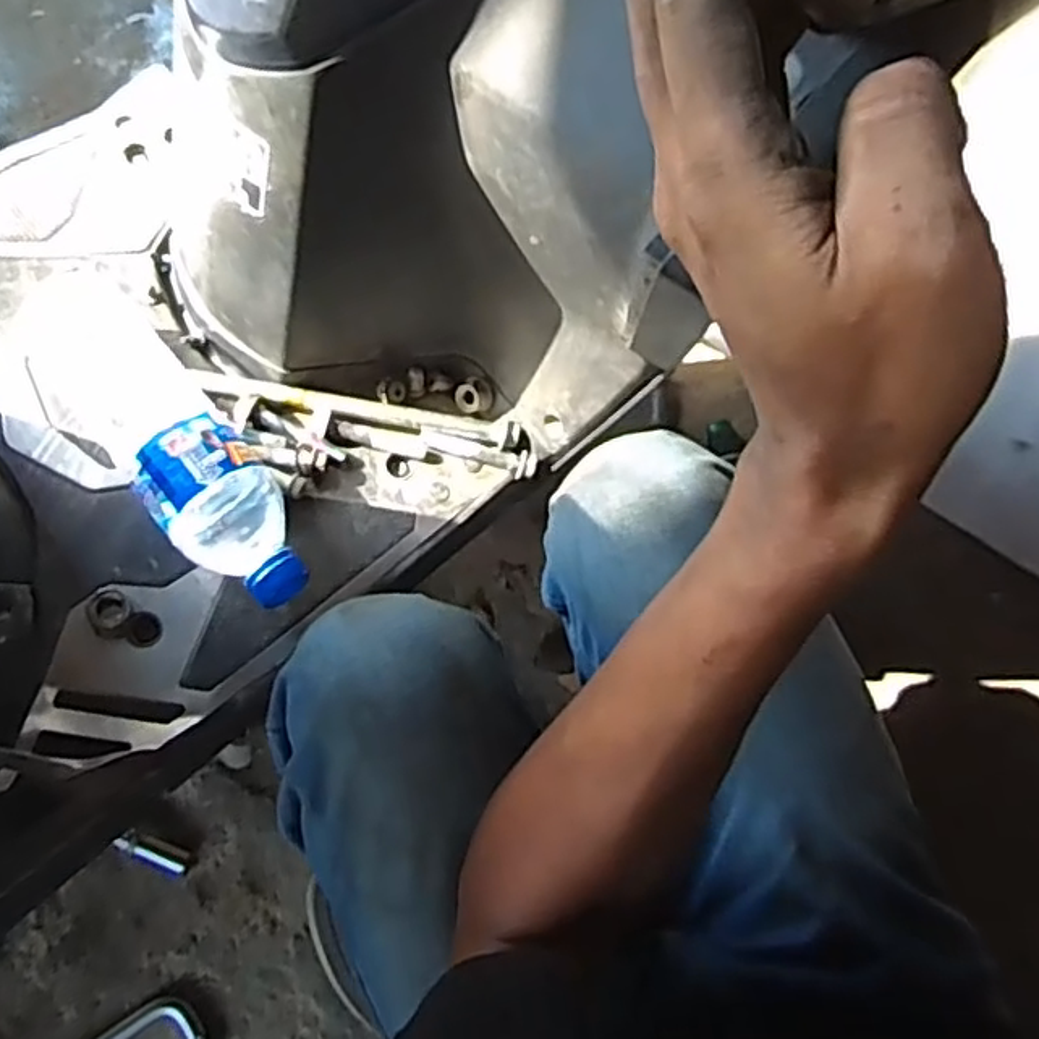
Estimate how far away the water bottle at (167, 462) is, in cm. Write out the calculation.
Endpoints: (39, 298), (292, 599)
Actual size ≈ 22.7 cm
Apparent size = √((292 − 39)² + (599 − 298)²) = 393 px
Focal length ≈ 900 px
Distance from the camera = focal length × actual size ÷ apparent size = 900 × 22.7 ÷ 393 = 52.0 cm
